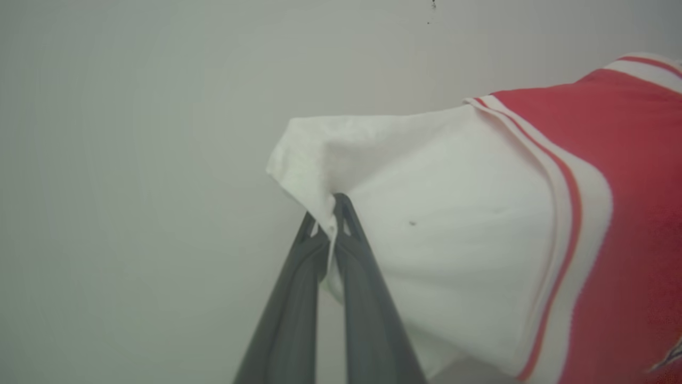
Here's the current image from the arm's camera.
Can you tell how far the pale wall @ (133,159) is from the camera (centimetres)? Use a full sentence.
The camera is separated from the pale wall @ (133,159) by 29.7 cm.
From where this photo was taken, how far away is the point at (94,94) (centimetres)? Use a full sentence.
The range from the camera to the point at (94,94) is 27.8 cm.
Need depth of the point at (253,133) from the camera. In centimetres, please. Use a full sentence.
The z-distance from the camera to the point at (253,133) is 32.9 cm.
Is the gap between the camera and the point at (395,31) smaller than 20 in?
Yes
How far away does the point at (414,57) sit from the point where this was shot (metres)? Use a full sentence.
The distance from the camera to the point at (414,57) is 0.340 m.
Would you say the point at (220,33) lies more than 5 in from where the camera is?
Yes
